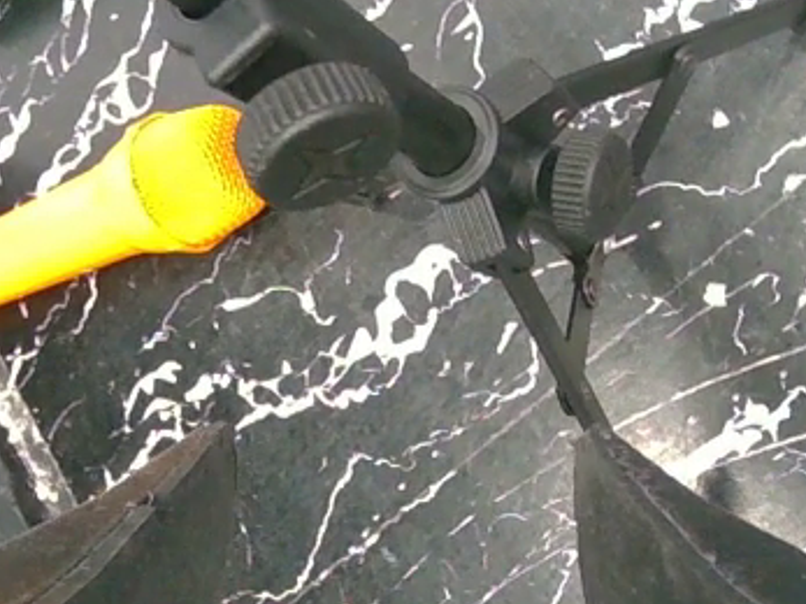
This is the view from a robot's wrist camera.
To be in the horizontal centre of the wrist-camera image, the microphone seen at (168, 191) would need to be nudged to the right.
toward the microphone seen at (168, 191), the camera-relative depth direction for the tripod stand seen at (340, 114): farther
Moving the tripod stand seen at (340, 114) over to the microphone seen at (168, 191) requires a horizontal shift in the frame to the left.
